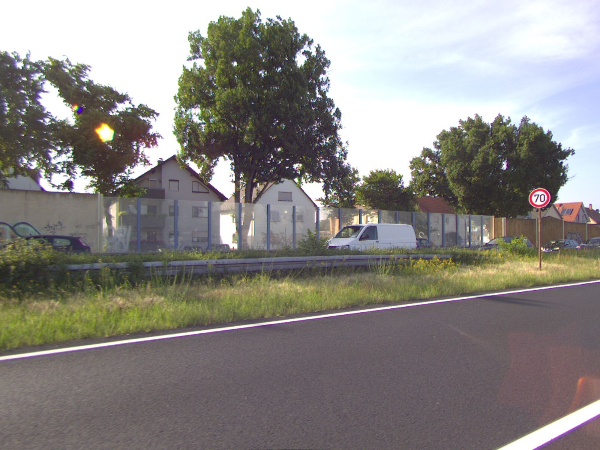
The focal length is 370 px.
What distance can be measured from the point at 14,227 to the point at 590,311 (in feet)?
67.3

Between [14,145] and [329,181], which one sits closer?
[14,145]

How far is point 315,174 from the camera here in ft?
104

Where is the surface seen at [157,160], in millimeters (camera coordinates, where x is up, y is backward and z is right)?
(7664, -45521, -17665)

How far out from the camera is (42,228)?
16835 millimetres

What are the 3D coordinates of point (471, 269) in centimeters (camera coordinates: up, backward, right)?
(-128, -1108, 512)

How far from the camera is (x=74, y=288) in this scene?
682 centimetres

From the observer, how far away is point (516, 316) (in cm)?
649

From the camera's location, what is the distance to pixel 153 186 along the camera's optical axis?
38.8m

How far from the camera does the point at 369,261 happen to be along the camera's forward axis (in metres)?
11.3

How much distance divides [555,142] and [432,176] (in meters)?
13.2

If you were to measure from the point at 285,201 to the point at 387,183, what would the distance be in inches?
794

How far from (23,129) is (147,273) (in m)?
18.6

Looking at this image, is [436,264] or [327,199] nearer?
[436,264]

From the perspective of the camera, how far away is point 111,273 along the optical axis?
7.34m

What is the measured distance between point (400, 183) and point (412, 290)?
26.0 metres

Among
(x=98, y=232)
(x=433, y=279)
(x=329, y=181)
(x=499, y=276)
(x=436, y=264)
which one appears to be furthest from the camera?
(x=329, y=181)

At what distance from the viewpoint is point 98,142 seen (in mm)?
20174

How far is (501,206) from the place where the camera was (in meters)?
40.6

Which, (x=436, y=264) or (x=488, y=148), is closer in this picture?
(x=436, y=264)

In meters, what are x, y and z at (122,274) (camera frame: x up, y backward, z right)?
(-0.97, -7.37, -3.57)

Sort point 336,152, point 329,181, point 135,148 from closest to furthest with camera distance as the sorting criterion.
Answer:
point 135,148
point 336,152
point 329,181

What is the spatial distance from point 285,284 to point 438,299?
325cm
